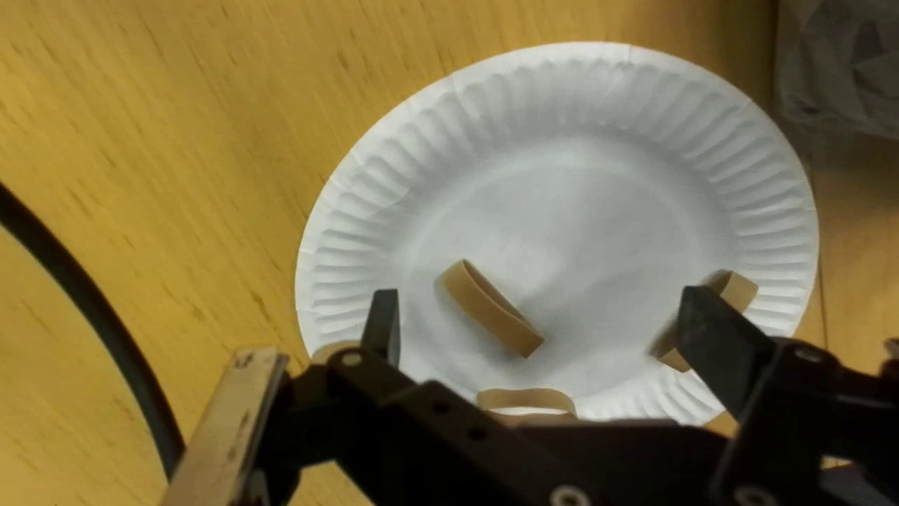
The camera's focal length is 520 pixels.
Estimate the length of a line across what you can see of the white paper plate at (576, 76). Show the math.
Physical size ≈ 21.1 cm
Edges: (325, 185), (816, 266)
Size in pixels = √((816 − 325)² + (266 − 185)²) = 498 px
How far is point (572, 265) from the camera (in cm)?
23.6
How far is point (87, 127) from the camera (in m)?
0.204
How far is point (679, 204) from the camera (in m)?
0.220
